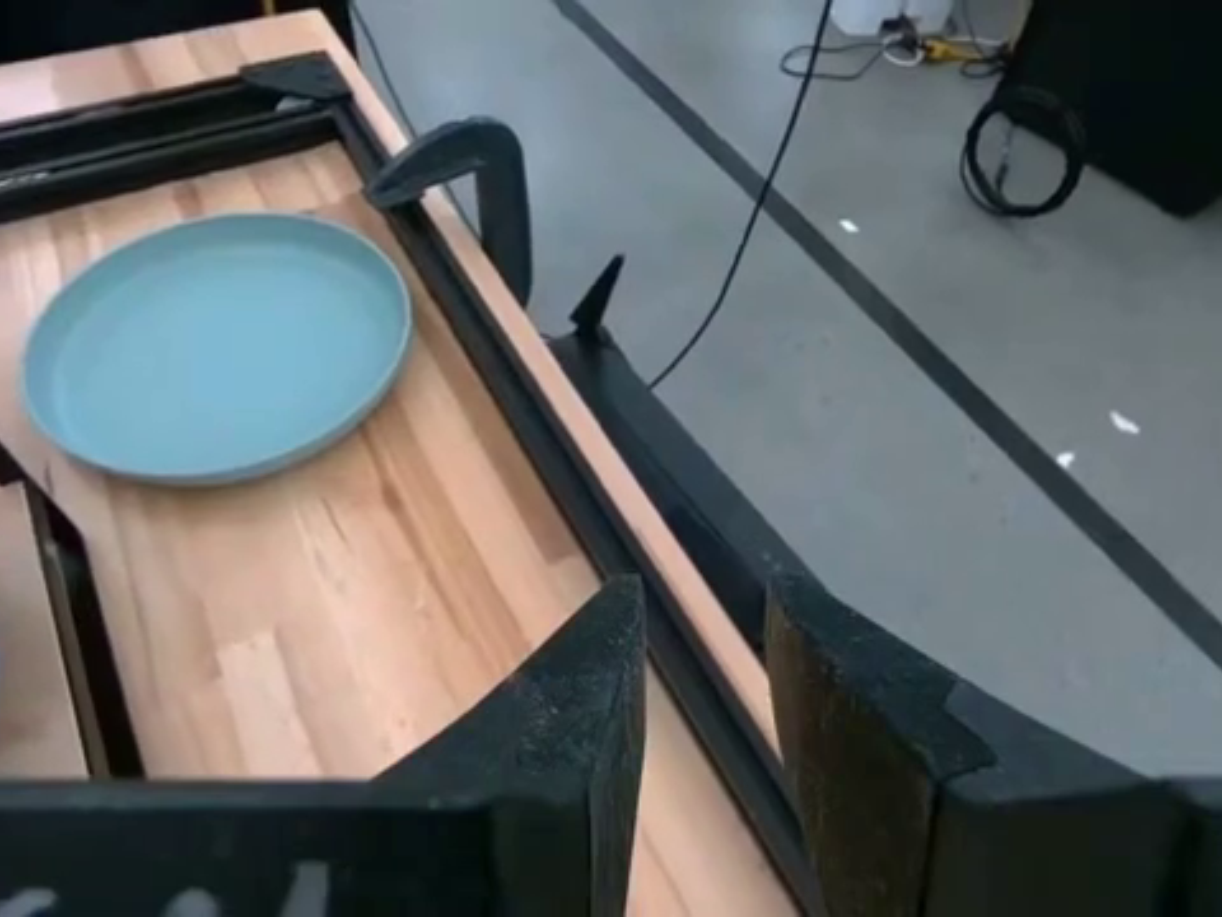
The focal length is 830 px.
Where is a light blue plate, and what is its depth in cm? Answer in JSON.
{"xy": [225, 345], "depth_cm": 43.2}
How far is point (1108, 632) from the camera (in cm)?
131.1
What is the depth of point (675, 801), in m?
0.315
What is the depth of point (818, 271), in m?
1.792
